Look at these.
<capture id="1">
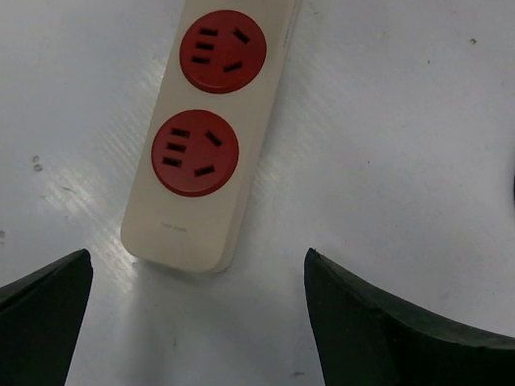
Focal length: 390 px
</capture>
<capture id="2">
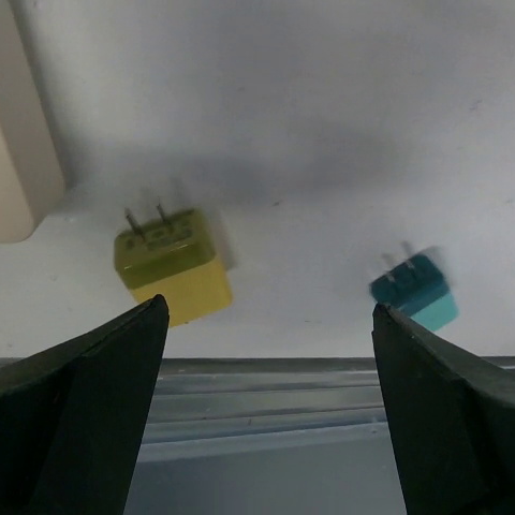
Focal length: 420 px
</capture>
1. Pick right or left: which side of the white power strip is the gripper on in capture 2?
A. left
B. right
B
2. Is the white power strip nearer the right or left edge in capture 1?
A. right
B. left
B
